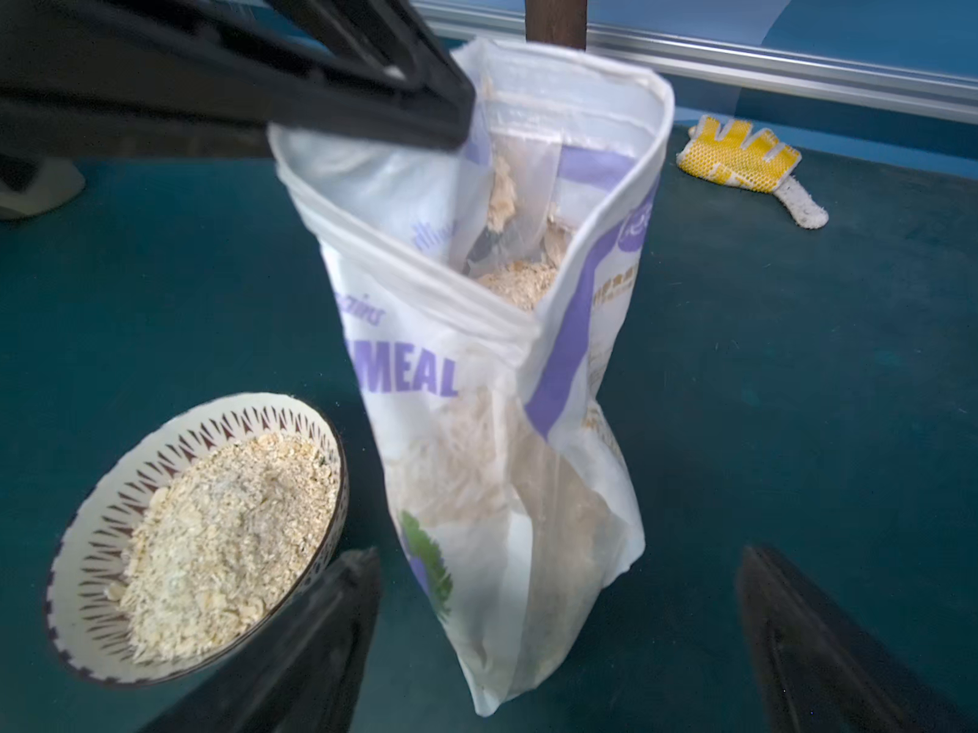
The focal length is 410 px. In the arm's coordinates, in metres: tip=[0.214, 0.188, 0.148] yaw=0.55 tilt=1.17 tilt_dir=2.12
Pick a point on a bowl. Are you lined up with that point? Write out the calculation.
Bowl: at (84, 619)
Where the gripper would land if lowered straight down: (548, 659)
Offset right in the image ≈ -0.188 m
Offset up in the image ≈ 0.005 m
Image right, in the arm's axes = (cos(yaw), sin(yaw)) = (cos(0.55), sin(0.55)) = (0.853, 0.523)
Image up, in the arm's axes = (-sin(yaw), cos(yaw)) = (-0.523, 0.853)
Move = offset right * image right + offset up * image up = -0.188 * (0.853, 0.523) + 0.005 * (-0.523, 0.853) = (-0.163, -0.094) m
New position = tip + move = (0.214, 0.188) + (-0.163, -0.094) = (0.051, 0.094) m
Length of the move = sqrt((-0.163)^2 + (-0.094)^2) = 0.188 m
Lined up (within 0.02 m)? 0.188 >= 0.02, so no
